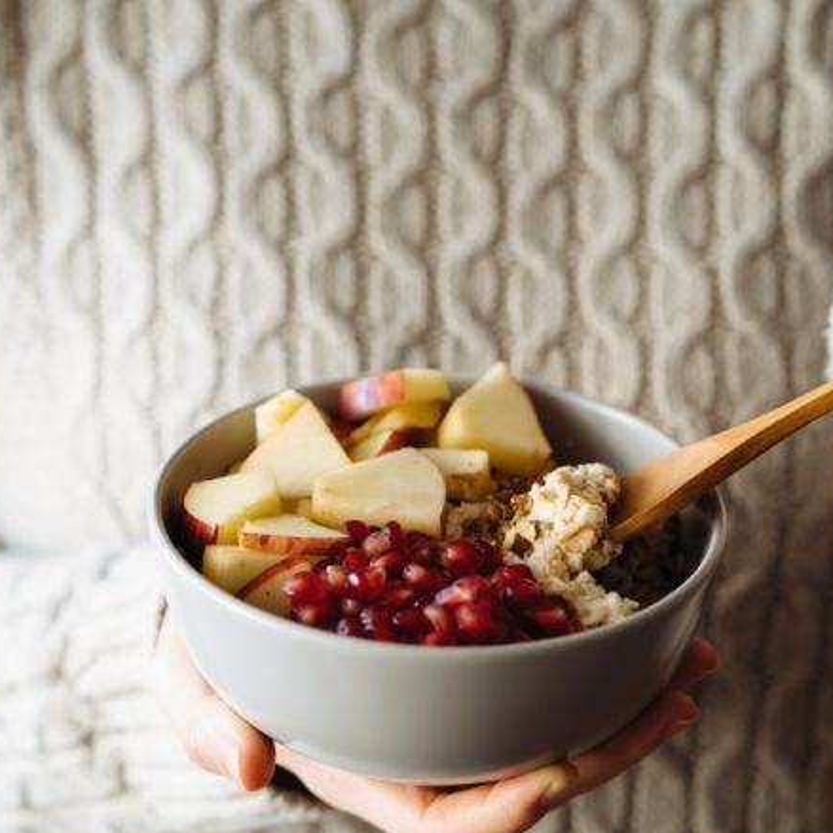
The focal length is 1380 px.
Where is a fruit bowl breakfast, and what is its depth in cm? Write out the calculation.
Position in the image: (429, 570)
Opposite edges: (156, 541), (697, 604)
Apparent size = √((697 - 156)² + (604 - 541)²) = 545 px
Real size ≈ 14.5 cm
Depth = focal length · real size / apparent size = 1380 · 14.5 / 545 = 36.7 cm
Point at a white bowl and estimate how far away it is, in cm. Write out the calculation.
Position in the image: (418, 680)
Opposite edges: (185, 634), (691, 634)
Apparent size = 691 - 185 = 506 px
Real size ≈ 12.9 cm
Depth = focal length · real size / apparent size = 1380 · 12.9 / 506 = 35.2 cm
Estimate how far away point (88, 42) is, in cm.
51.4
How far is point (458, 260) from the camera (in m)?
0.531
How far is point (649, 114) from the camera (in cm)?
53.0
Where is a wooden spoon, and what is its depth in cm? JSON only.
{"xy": [811, 405], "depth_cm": 37.7}
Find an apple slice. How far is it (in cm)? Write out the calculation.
Position in the image: (384, 492)
Opposite edges: (315, 494), (444, 490)
Apparent size = √((444 - 315)² + (494 - 490)²) = 129 px
Real size ≈ 3.6 cm
Depth = focal length · real size / apparent size = 1380 · 3.6 / 129 = 38.5 cm
